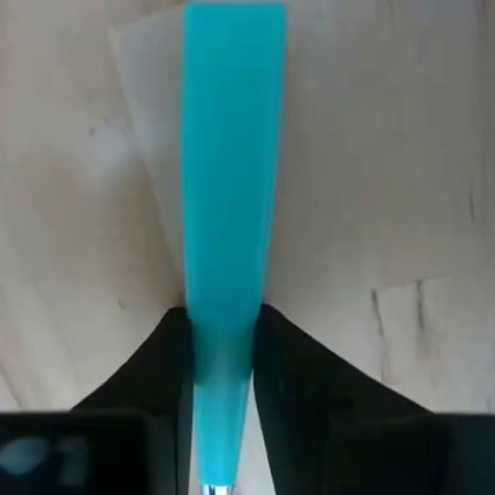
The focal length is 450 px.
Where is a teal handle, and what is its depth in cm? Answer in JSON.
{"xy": [235, 32], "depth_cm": 7.8}
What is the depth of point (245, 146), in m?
0.085
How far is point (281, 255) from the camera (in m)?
0.110
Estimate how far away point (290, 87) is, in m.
0.095
